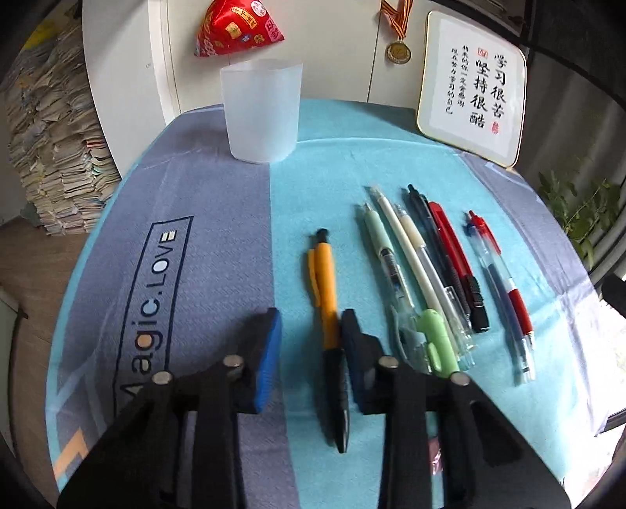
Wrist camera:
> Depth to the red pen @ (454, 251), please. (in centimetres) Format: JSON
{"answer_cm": 15.7}
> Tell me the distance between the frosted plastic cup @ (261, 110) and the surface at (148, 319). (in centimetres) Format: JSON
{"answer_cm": 18.2}
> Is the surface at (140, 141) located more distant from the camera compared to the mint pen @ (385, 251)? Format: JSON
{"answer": true}
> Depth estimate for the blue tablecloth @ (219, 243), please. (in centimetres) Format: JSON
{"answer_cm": 15.6}
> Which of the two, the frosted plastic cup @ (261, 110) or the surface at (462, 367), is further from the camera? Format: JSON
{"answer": "frosted plastic cup @ (261, 110)"}
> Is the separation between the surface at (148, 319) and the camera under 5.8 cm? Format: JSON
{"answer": false}
